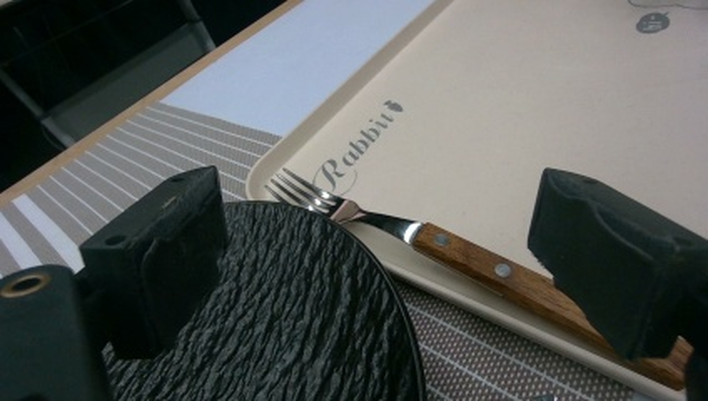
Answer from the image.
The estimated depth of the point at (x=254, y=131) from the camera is 12.0 inches.
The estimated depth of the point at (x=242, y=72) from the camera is 15.9 inches.
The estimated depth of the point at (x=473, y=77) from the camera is 10.7 inches.
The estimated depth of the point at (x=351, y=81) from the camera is 11.7 inches.
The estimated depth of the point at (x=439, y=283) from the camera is 6.5 inches.
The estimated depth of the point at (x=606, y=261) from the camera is 2.9 inches.
